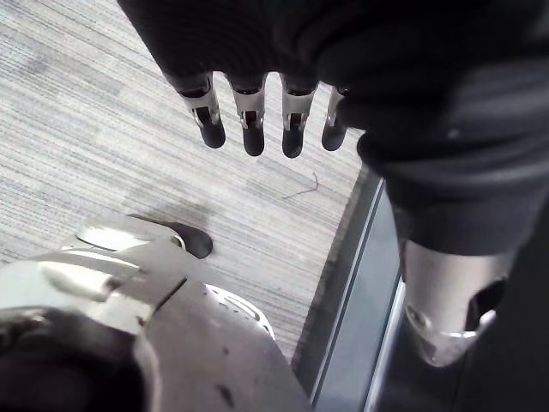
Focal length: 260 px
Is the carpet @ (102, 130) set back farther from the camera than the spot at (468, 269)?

Yes

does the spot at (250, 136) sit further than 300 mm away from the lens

No

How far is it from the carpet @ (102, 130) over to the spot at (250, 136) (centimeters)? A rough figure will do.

Approx. 41 cm

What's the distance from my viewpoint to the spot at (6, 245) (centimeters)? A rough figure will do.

Approx. 40 cm

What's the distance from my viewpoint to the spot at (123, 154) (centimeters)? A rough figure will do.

Approx. 45 cm

